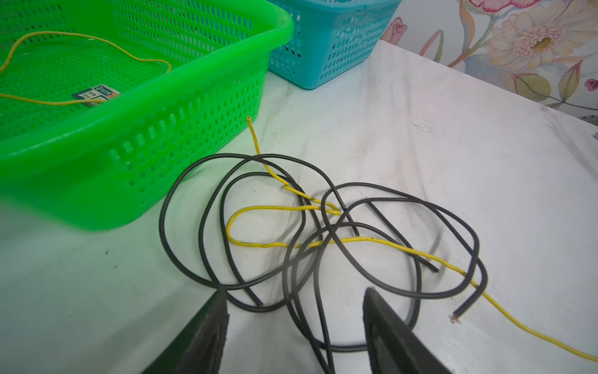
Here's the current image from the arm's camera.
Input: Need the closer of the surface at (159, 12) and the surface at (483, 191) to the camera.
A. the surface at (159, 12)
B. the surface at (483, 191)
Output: B.
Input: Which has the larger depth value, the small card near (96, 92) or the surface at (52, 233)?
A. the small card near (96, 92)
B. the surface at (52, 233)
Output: A.
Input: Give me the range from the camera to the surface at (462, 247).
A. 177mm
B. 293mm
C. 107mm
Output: A.
